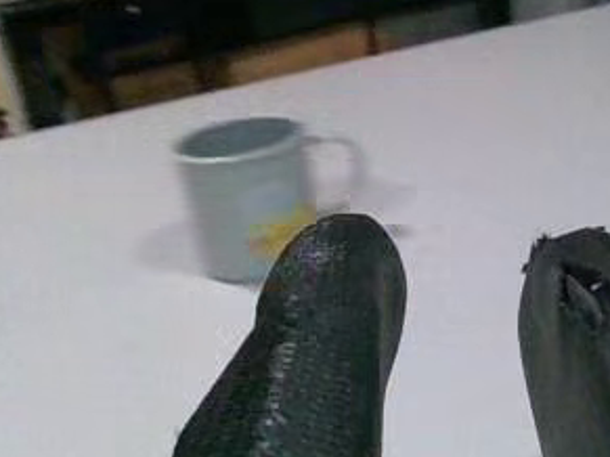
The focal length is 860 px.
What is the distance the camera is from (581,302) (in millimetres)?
76

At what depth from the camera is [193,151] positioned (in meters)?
0.516

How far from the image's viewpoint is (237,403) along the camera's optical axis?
6.7cm

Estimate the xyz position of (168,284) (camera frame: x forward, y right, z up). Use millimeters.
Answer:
(517, -79, -33)

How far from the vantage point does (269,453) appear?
61 millimetres

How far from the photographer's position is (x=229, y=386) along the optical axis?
0.070 m

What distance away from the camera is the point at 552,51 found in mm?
871

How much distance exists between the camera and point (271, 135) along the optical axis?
0.524 m

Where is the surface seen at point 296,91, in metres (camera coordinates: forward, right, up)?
(0.880, -0.008, 0.141)

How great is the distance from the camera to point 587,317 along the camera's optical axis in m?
0.074

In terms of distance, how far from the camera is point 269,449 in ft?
0.202
